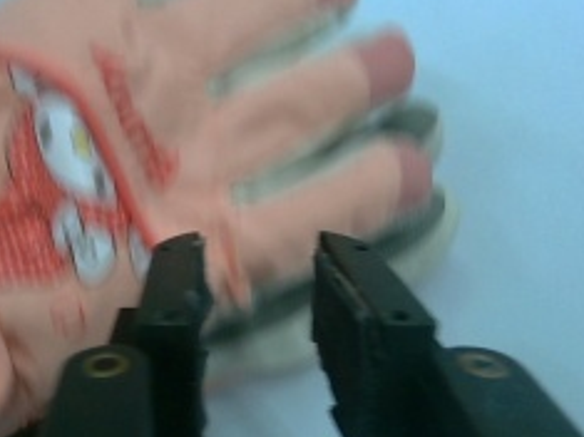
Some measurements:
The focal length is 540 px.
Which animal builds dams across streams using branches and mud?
The beaver
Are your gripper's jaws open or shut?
The gripper's jaws are open, with a gap between them.
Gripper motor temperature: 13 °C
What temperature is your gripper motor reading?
My gripper motor is reading 13 °C.
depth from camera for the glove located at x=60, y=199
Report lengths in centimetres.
The depth is 13.5cm.
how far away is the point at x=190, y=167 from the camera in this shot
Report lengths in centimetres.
That's 14.7cm.
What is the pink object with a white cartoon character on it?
It is a glove.
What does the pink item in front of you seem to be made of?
Soft fabric
